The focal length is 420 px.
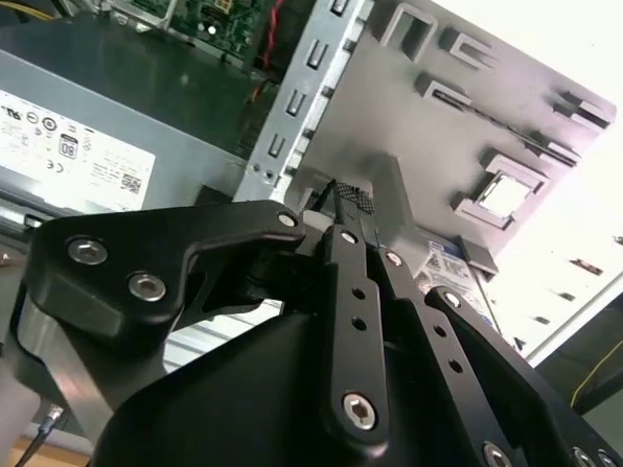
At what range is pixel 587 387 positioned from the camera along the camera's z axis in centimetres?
174.5

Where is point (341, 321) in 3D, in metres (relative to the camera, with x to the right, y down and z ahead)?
(0.006, 0.018, 0.084)

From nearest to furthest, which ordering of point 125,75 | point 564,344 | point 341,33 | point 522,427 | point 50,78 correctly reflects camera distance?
point 522,427, point 341,33, point 50,78, point 125,75, point 564,344

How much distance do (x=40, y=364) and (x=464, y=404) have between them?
0.267 ft

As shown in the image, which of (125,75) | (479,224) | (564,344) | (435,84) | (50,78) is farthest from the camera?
(564,344)

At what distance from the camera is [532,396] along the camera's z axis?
9.4 centimetres

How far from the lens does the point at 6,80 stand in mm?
194

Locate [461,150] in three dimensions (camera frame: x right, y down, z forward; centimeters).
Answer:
(13.0, -7.1, 35.5)

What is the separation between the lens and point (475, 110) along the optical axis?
1.070 ft

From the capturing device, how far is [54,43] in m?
0.21

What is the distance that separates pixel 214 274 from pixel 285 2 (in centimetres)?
12.4

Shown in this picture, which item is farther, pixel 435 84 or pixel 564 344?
pixel 564 344

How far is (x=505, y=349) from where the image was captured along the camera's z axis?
107 millimetres

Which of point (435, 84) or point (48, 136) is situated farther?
point (435, 84)

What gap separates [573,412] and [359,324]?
0.05 meters

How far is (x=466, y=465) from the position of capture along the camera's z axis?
0.07 m

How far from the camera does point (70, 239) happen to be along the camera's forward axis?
75 millimetres

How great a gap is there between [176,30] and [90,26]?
63 millimetres

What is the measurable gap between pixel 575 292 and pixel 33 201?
1.627 ft

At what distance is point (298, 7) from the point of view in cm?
16.8

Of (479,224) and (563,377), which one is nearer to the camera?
(479,224)

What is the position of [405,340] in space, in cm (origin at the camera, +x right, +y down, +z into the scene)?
(2.3, 2.6, 10.0)

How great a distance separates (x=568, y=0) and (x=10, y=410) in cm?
57.6
